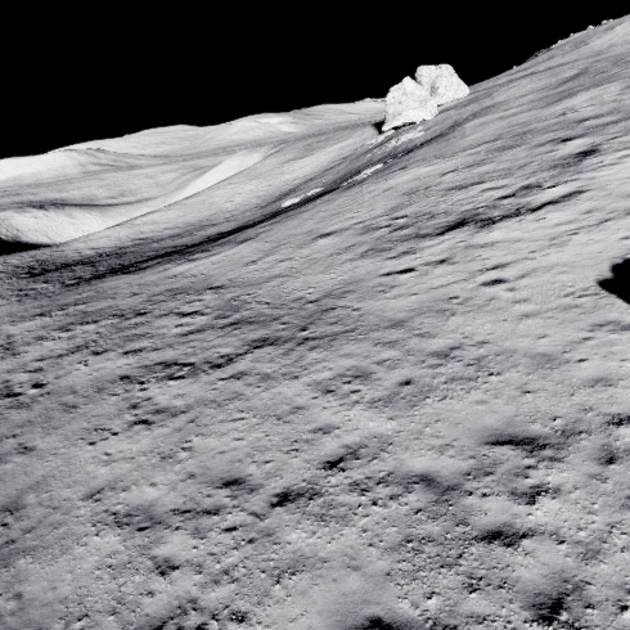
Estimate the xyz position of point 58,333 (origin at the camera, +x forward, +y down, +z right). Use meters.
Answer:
(21.19, 0.94, -13.61)

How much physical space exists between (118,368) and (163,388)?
11.2 ft

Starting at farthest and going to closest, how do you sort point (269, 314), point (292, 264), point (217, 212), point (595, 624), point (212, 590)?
point (217, 212) > point (292, 264) > point (269, 314) > point (212, 590) > point (595, 624)

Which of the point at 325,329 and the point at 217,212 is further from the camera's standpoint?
the point at 217,212

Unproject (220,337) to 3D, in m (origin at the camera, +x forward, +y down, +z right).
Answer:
(15.52, 0.81, -3.62)

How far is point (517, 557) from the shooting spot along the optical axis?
6.45 metres

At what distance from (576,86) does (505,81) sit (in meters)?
40.6

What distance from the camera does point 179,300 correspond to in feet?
68.3

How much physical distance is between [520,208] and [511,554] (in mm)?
14148

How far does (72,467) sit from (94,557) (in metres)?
3.43

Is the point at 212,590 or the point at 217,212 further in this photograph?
the point at 217,212

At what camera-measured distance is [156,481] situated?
965 centimetres

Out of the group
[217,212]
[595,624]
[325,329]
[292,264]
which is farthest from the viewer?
[217,212]

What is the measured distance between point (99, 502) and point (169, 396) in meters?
3.72

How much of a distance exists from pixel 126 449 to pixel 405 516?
24.5ft

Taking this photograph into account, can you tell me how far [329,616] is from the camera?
6.35 meters

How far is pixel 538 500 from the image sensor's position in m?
7.09

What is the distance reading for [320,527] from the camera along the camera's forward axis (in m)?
7.63

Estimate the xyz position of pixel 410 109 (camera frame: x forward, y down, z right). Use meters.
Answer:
(51.14, -26.06, 12.01)

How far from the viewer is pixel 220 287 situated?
2069 centimetres

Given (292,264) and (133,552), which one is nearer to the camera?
(133,552)

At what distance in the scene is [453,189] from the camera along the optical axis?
21347mm

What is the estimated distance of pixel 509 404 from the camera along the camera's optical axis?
894cm
